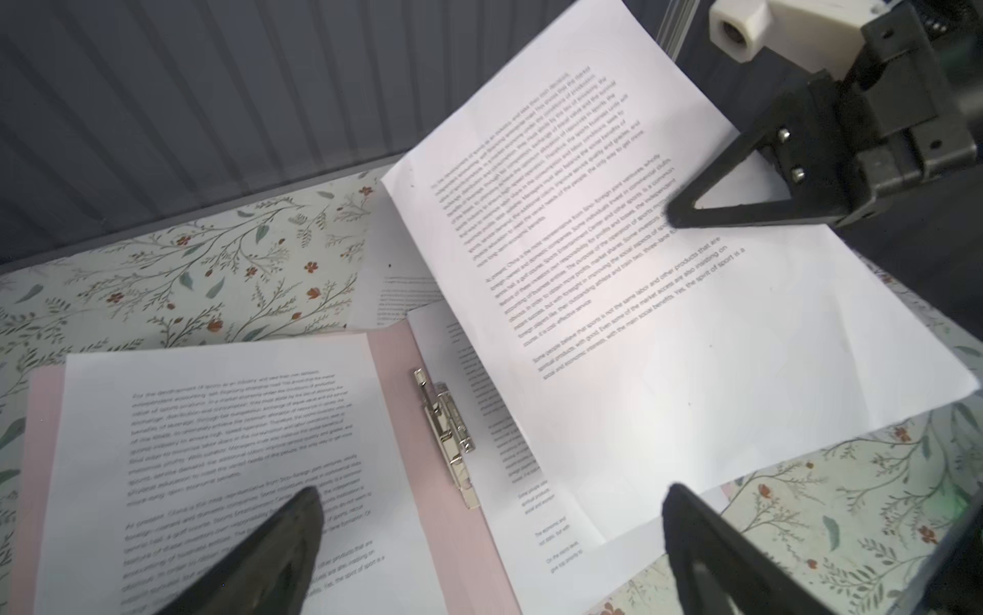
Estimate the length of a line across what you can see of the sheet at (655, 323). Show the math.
Physical span ≈ 29.6 cm
Opposite edges: (461, 107), (779, 461)
Span in the image = √((779 - 461)² + (461 - 107)²) = 476 px
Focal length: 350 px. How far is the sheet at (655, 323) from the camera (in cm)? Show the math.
Distance from the camera = focal length × physical span / span in the image = 350 × 29.6 / 476 = 21.8 cm
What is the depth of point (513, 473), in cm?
32.3
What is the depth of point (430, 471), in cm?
31.6
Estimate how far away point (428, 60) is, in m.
0.520
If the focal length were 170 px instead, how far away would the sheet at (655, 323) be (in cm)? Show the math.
Distance from the camera = focal length × physical span / span in the image = 170 × 29.6 / 476 = 10.6 cm
